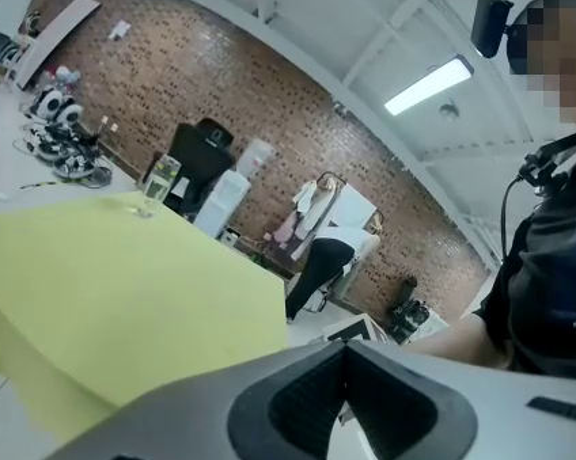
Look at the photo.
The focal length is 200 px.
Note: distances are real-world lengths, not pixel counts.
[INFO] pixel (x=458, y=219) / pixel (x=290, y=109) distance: 3.43 metres
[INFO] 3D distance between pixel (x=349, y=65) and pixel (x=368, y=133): 0.99 metres
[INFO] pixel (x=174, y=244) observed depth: 0.53 metres
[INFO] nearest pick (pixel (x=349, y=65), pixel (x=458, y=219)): Pixel (x=349, y=65)
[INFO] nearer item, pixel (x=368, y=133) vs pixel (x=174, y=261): Pixel (x=174, y=261)
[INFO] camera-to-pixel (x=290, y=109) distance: 2.52 metres
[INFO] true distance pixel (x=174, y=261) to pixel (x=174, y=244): 0.07 metres
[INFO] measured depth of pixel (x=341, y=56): 2.19 metres
